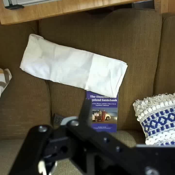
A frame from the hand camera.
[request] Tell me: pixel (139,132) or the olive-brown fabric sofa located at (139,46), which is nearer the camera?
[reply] the olive-brown fabric sofa located at (139,46)
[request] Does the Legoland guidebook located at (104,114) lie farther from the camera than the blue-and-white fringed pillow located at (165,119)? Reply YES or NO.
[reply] YES
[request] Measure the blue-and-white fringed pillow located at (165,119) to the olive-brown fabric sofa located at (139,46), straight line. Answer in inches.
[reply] about 13.2 in
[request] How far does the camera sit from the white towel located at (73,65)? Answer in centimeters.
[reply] about 82.2 cm
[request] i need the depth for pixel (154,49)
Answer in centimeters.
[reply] about 77.2 cm
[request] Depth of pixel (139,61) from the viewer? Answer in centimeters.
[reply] about 79.1 cm
